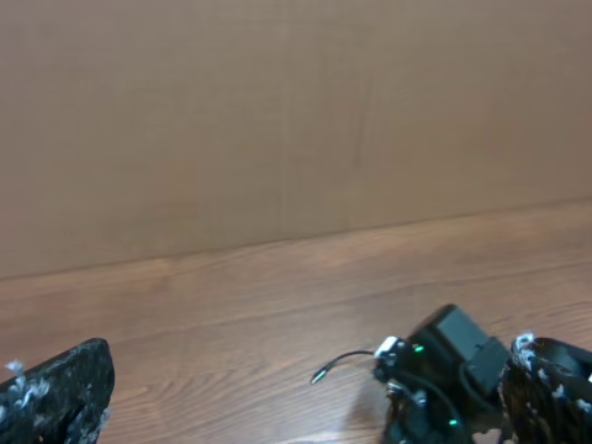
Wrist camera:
What's the spatial distance between the spot at pixel (238, 176) and the spot at pixel (579, 32)? Use cm. Use a full sentence.
Answer:
A straight line from the spot at pixel (238, 176) to the spot at pixel (579, 32) would be 60.1 cm long.
Does the spot at pixel (431, 49) lie farther from the camera than the spot at pixel (262, 211)?
Answer:
no
How much further from the camera does the spot at pixel (238, 176) appear to be than the spot at pixel (238, 107)? Use cm. Use a full sentence.
Answer:
Measured from the camera, the spot at pixel (238, 176) sits behind the spot at pixel (238, 107) by 9.5 cm.
Which of the spot at pixel (426, 417) or the spot at pixel (579, 32) is the shorter distance from the camera? Use a full sentence.
Answer:
Comparing how far the spot at pixel (426, 417) and the spot at pixel (579, 32) are from the camera, the nearer is the spot at pixel (426, 417).
How far into the scene is the spot at pixel (583, 21), counting from the camera? Use cm. Use a full sentence.
Answer:
The spot at pixel (583, 21) appears at a camera distance of 59.9 cm.
